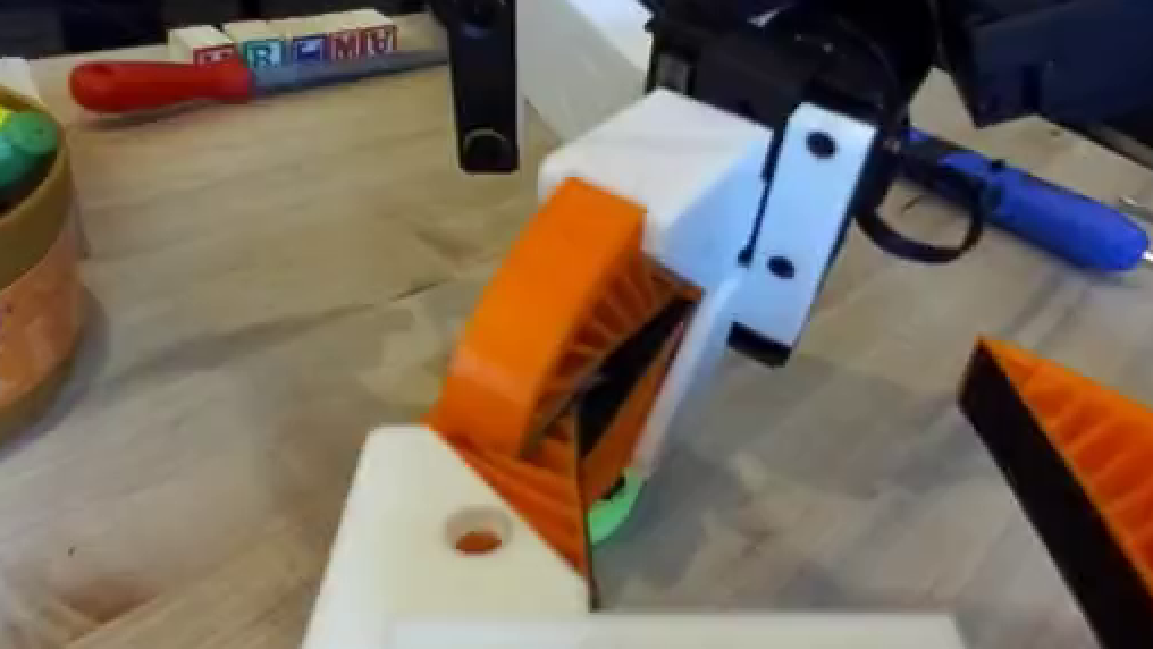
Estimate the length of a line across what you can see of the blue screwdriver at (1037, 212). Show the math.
True size ≈ 4.4 cm
Edges: (1025, 240), (1050, 184)
Size in pixels = √((1050 − 1025)² + (240 − 184)²) = 61 px
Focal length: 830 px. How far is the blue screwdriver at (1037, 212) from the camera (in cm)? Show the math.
Distance = focal length × true size ÷ size in pixels = 830 × 4.4 ÷ 61 = 59.9 cm
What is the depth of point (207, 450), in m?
0.329
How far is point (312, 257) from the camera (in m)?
0.437
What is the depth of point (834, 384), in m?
0.445
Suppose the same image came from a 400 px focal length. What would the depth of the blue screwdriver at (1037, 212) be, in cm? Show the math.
Distance = focal length × true size ÷ size in pixels = 400 × 4.4 ÷ 61 = 28.9 cm
